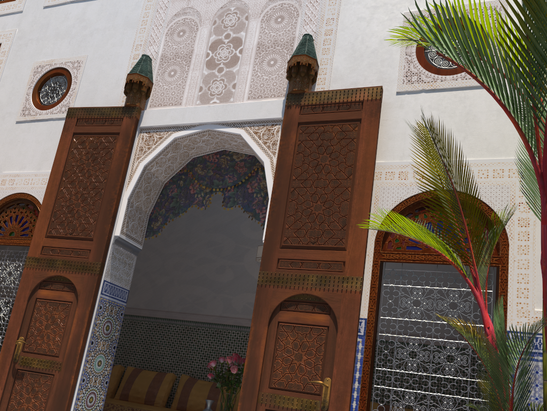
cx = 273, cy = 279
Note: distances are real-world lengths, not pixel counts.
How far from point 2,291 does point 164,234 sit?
2.55 m

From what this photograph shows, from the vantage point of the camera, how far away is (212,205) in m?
5.69

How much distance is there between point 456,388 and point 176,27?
381cm

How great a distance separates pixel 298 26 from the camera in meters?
3.05

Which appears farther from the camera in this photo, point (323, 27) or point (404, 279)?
point (404, 279)

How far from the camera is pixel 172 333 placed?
5389 millimetres

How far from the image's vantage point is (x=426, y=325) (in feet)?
14.8

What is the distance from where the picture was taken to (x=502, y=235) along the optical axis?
2.30 meters

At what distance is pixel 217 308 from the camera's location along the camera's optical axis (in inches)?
208

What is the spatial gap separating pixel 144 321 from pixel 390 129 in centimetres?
387

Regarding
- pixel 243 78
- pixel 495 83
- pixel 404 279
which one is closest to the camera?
pixel 495 83

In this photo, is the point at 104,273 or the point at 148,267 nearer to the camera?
the point at 104,273

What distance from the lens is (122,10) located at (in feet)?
12.0

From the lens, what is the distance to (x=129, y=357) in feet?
18.0

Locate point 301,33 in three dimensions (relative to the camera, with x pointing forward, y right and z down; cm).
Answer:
(303, 18, -159)

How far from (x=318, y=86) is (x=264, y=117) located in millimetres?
377

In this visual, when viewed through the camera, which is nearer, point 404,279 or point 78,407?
point 78,407

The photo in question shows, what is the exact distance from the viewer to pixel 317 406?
231 cm

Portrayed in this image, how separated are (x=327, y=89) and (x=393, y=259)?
1.17 meters

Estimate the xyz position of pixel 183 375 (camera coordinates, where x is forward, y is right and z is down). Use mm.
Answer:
(5024, -966, 1033)

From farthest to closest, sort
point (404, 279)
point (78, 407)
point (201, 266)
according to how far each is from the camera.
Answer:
point (201, 266), point (404, 279), point (78, 407)

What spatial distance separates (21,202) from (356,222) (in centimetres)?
252

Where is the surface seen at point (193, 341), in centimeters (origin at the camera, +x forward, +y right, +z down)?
(528, -91, 69)
